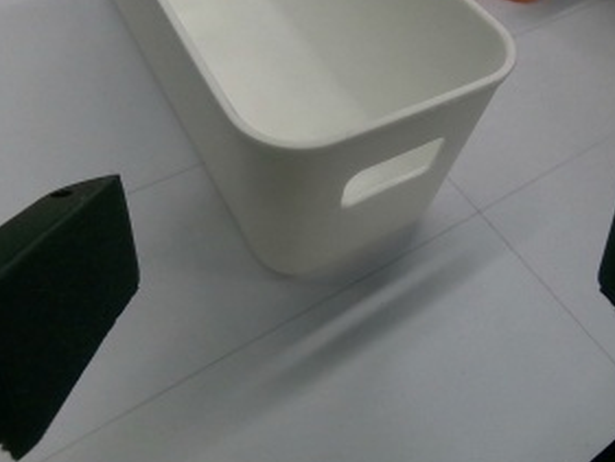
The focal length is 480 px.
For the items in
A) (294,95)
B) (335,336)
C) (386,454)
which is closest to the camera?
(386,454)

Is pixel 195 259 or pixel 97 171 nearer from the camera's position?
pixel 195 259

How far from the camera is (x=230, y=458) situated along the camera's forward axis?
0.558 ft

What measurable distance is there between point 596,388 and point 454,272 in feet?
0.24

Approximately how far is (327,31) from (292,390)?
184mm

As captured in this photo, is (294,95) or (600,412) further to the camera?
(294,95)

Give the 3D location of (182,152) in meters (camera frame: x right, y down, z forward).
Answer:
(-0.062, -0.039, 0.242)

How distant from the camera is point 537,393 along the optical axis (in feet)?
0.60

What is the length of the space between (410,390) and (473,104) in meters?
0.11

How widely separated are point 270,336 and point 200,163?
0.314 ft

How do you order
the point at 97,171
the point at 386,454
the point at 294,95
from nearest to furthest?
the point at 386,454
the point at 97,171
the point at 294,95

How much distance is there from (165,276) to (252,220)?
0.181 ft

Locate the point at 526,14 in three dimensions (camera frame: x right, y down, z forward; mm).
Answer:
(149, -148, 313)

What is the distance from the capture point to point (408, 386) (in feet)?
0.61

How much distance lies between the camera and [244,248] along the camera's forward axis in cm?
21.4

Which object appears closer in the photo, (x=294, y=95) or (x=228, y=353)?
(x=228, y=353)

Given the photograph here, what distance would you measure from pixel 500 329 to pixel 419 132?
0.335 ft

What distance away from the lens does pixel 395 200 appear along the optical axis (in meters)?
0.18

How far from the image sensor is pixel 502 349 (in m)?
0.19

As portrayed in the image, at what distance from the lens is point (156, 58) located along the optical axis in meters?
0.22

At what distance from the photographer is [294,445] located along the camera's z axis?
173 mm

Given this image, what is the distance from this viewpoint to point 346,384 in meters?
0.18

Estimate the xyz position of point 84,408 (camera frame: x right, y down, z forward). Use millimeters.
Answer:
(-81, 65, 178)
